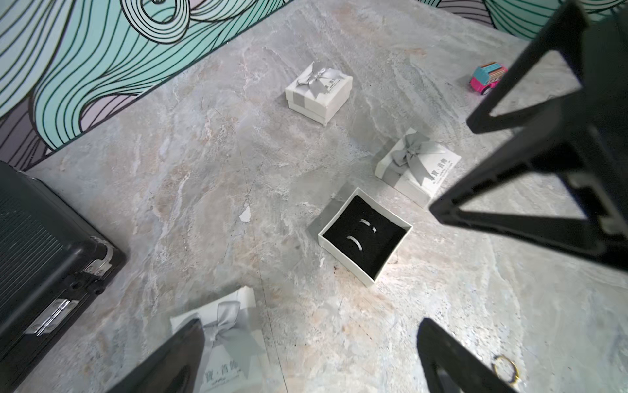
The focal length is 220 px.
Operator: Compute the displacement from the fingertips to the white square gift box at 317,93 in the end-effector frame. [millimeters] Roughly is fine. Digits only. Positive means right and down and forward.
Robot: (+11, -73, +289)
Operator: Report the distance the grey bow at 319,72 lies ahead of the fingertips along the gripper's heading. [millimeters] Roughly is fine. Digits only.
Robot: 321
Operator: If I want the fingers aimed exactly at the grey bow at 319,72, how do I shift them without going forward? [millimeters] Roughly is fine. Digits only. Use signs: + is right and down.
Robot: (+15, -99)
